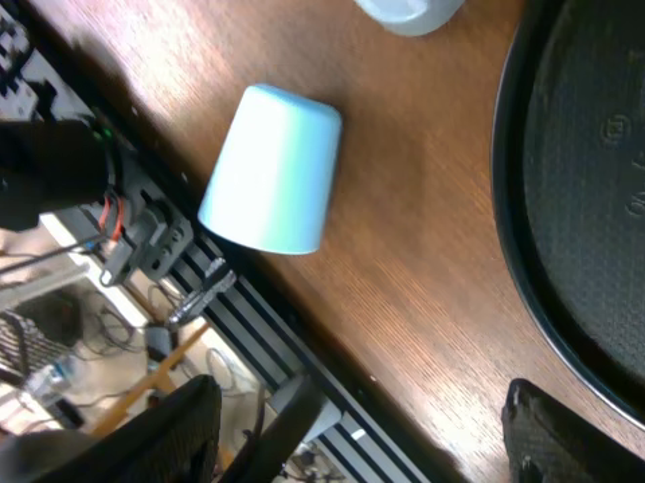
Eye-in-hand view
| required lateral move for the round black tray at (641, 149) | right |
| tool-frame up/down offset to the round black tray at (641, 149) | up 2cm |
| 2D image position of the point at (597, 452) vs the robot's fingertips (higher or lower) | lower |
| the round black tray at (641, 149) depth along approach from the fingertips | 15cm |
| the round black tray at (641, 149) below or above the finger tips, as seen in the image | above |
